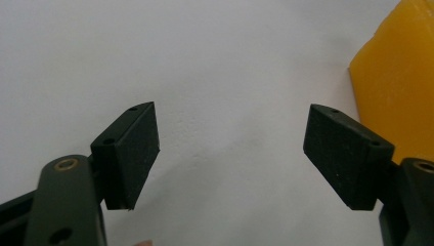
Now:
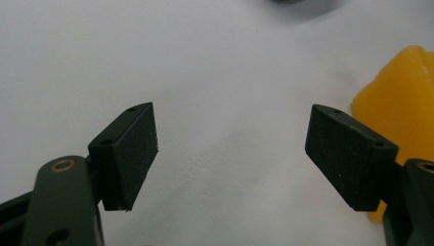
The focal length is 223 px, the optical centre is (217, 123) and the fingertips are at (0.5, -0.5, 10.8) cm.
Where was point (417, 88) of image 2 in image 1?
[421, 33]
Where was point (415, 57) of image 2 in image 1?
[417, 3]
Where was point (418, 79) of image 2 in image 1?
[422, 23]
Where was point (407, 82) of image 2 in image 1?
[411, 29]
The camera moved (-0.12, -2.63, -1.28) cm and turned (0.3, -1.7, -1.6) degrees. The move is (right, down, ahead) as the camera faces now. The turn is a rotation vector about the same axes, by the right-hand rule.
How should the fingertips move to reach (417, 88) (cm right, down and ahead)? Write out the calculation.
Same point in image 1: (421, 33)
Lens distortion: small
Corrected for the turn = (421, 33) rotated by (-0.3, 1.7, 1.6) degrees = (436, 38)
Parallax in y = 38 - 88 = -50 px
Pixels from centre = 38 - 123 = -85 px
Depth = (focal length * move down - pixels from centre * move ahead) / parallax = (223 * (-2.63) - (-85) * (-1.28)) / (-50) = (-586.49 - 108.8) / (-50) = -695.29 / (-50) = 13.9 cm
Right of the camera = (x - centre x) * depth / focal length = (417 - 217) * 13.9 / 223 = 12.5 cm
Down from the camera = (y - centre y) * depth / focal length = (88 - 123) * 13.9 / 223 = -2.2 cm
Offset = (right, down, depth) - fingertips = (12.5, -2.2, 13.9) - (0.5, -0.5, 10.8) = (12.0, -1.7, 3.1) cm
Would closing now pinch that exact spot? no
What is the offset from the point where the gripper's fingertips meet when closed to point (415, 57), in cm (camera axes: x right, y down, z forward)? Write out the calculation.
Same point in image 1: (417, 3)
Lens distortion: small
Corrected for the turn = (417, 3) rotated by (-0.3, 1.7, 1.6) degrees = (432, 7)
Parallax in y = 7 - 57 = -50 px
Pixels from centre = 7 - 123 = -116 px
Depth = (focal length * move down - pixels from centre * move ahead) / parallax = (223 * (-2.63) - (-116) * (-1.28)) / (-50) = (-586.49 - 148.48) / (-50) = -734.97 / (-50) = 14.7 cm
Right of the camera ~ 13.2 cm
Down from the camera ~ -4.3 cm
Offset = (right, down, depth) - fingertips = (13.2, -4.3, 14.7) - (0.5, -0.5, 10.8) = (12.7, -3.8, 3.9) cm
Would closing now pinch that exact spot? no
